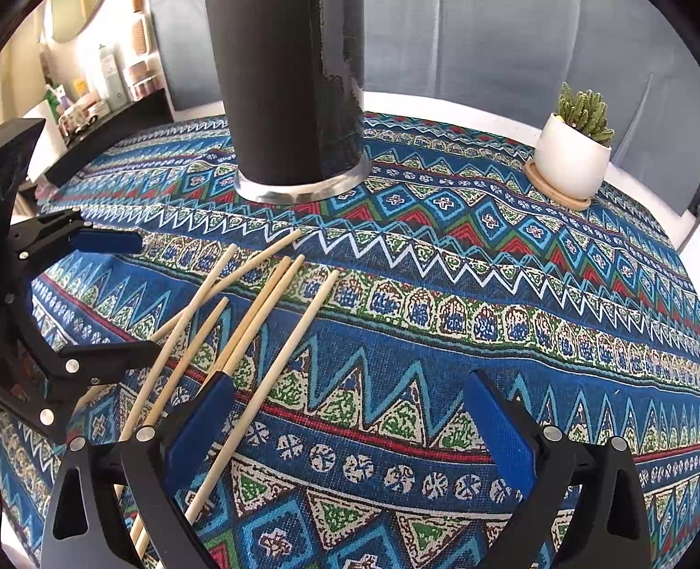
[request] Which is farther away in this picture, the surface at (373, 93) or the surface at (124, 426)?
[reply] The surface at (373, 93)
[request] Does the surface at (383, 247) lie beyond 7 cm of the camera? Write 1 for yes and 0 for no.
[reply] 1
[request] between the surface at (258, 509) and the surface at (286, 95) which is further from camera
[reply] The surface at (286, 95)
[request] Which one's nearer, the surface at (347, 284) or the surface at (505, 379)?
[reply] The surface at (505, 379)
[request] How far is the surface at (258, 509) to the surface at (373, 93), in cm?
[reply] 51.5 cm
[request] Distance from the surface at (124, 426) to the surface at (383, 247), in cm?
[reply] 17.7 cm
